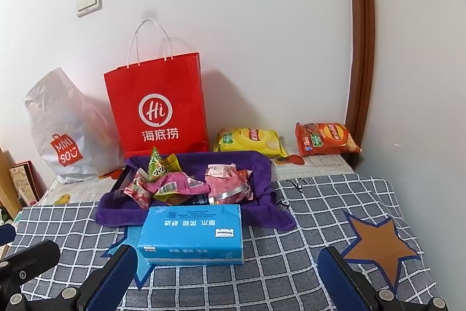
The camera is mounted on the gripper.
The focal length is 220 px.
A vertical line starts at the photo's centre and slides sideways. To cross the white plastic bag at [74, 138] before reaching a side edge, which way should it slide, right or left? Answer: Left
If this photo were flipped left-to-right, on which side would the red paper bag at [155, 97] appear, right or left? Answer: Right
